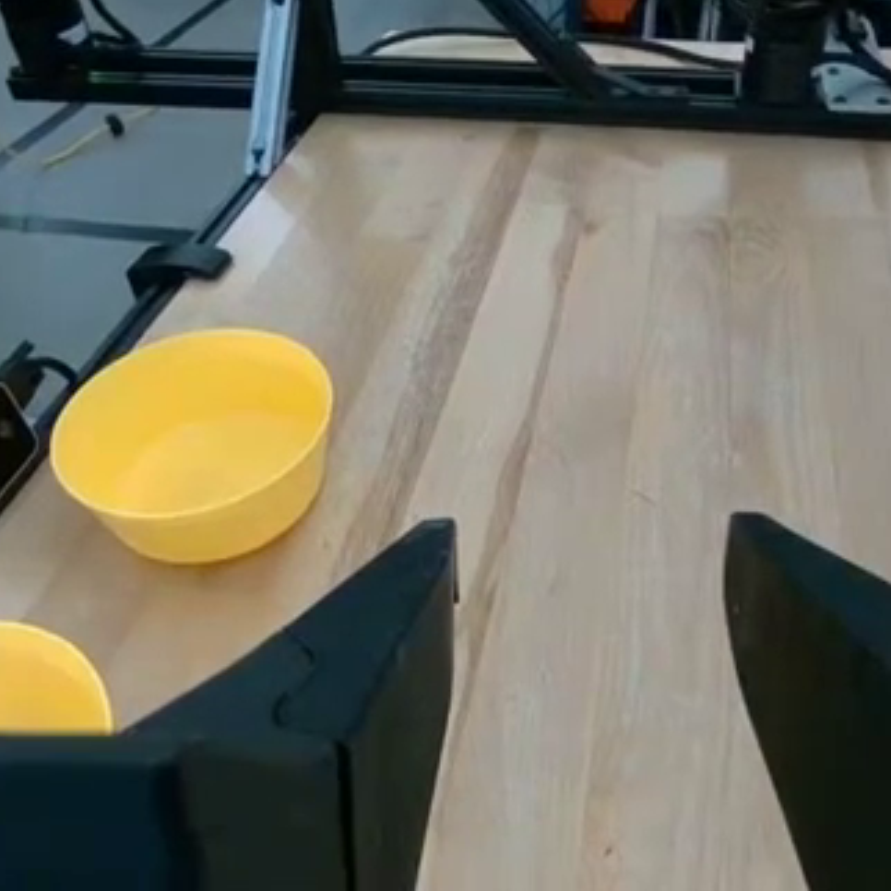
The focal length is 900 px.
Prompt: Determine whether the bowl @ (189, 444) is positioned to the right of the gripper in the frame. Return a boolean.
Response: False

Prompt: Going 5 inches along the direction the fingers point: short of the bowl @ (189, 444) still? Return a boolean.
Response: True

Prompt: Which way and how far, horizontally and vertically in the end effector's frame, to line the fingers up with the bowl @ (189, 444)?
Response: 6.2 inches to the left, 4.5 inches down

